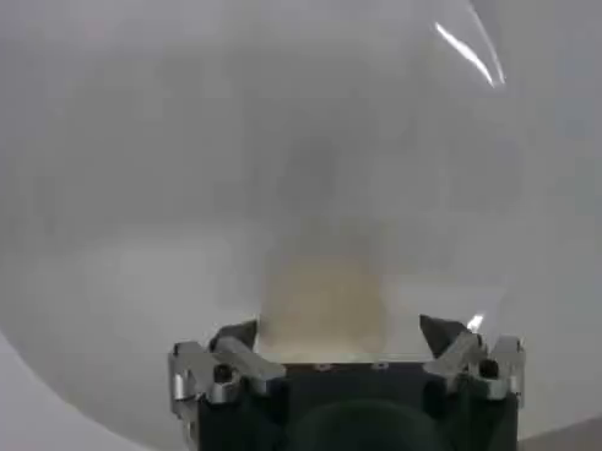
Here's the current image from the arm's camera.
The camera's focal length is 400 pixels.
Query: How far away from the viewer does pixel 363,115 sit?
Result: 24.6 centimetres
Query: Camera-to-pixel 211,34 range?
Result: 22.1 centimetres
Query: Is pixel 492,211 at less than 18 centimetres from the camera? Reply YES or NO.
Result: NO
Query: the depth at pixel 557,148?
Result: 28.4 centimetres
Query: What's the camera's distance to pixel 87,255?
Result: 21.5 centimetres
